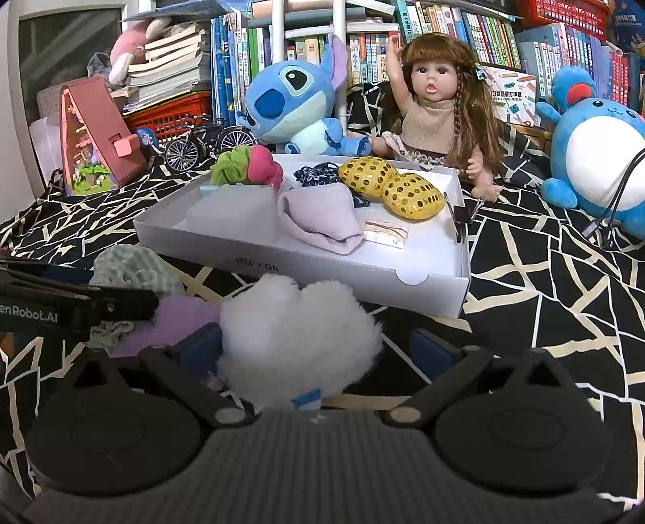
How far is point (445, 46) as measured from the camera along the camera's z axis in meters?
0.29

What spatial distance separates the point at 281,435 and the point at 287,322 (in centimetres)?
7.4

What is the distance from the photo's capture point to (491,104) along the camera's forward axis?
31.4cm

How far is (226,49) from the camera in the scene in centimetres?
43.2

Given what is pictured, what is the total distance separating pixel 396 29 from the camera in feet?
1.25

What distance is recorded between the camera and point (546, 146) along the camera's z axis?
0.38 metres

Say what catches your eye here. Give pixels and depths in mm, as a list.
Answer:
- small packet [385, 234]: 253 mm
- folded lilac cloth [323, 218]: 228 mm
- white box [427, 298]: 182 mm

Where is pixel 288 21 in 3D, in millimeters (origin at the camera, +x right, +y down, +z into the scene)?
(-53, -417, 410)

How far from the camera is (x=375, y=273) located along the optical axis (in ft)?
0.60

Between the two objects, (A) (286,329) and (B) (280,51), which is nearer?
(A) (286,329)

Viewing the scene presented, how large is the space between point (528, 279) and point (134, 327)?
29.5 cm

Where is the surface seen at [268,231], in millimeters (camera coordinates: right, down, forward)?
(-40, -20, 234)

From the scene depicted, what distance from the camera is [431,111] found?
0.36 metres

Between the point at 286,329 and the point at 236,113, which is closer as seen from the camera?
the point at 286,329

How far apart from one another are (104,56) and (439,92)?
83.7cm

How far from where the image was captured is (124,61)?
0.43 metres

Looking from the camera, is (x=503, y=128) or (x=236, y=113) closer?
(x=503, y=128)

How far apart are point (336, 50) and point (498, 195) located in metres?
0.32
